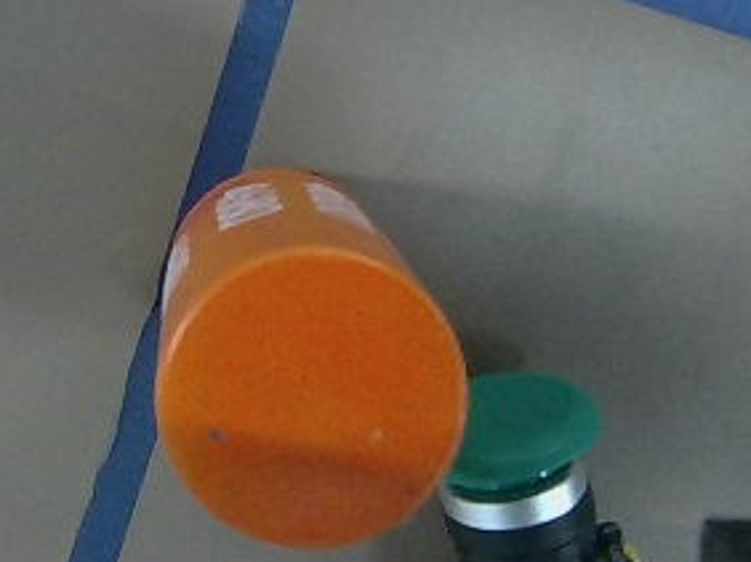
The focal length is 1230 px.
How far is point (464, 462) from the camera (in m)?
0.231
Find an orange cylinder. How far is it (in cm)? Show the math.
Location: (310, 379)
Endpoints: (170, 456), (414, 276)
Size in pixels = sqrt((414 - 170)**2 + (456 - 276)**2) = 303 px
Actual size ~ 4.5 cm
Depth = focal length * actual size / size in pixels = 1230 * 4.5 / 303 = 18.3 cm
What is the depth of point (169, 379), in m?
0.181
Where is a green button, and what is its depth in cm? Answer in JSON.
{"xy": [536, 424], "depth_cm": 23.5}
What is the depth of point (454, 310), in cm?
26.3
